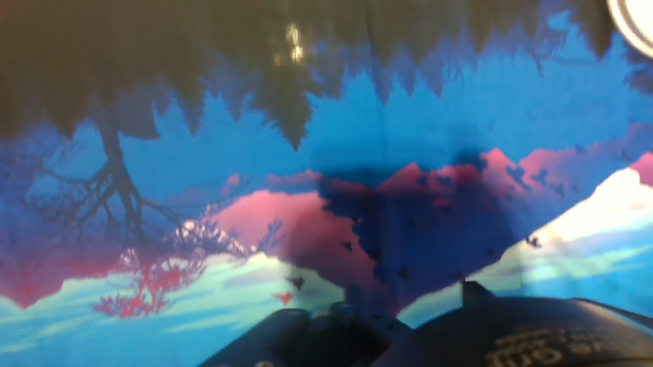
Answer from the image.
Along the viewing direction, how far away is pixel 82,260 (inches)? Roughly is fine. 17 inches.
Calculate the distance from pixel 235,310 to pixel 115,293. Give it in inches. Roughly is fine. 4 inches.
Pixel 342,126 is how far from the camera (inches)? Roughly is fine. 16 inches.
